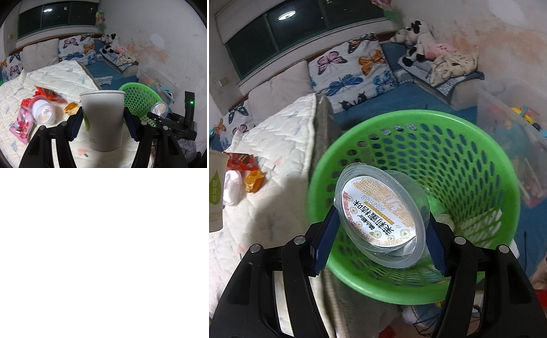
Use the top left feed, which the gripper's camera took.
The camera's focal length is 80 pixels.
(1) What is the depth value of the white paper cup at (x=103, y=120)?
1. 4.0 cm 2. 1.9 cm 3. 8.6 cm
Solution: 3
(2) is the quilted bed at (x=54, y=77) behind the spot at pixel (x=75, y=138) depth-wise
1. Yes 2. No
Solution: 1
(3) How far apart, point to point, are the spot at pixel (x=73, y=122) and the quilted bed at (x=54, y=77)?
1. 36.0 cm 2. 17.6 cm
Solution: 1
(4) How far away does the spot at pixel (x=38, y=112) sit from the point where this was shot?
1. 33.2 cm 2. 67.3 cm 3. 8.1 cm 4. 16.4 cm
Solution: 4
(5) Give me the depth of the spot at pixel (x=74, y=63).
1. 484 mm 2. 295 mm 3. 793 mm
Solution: 1
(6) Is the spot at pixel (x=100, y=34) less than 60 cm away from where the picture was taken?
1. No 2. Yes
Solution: 1
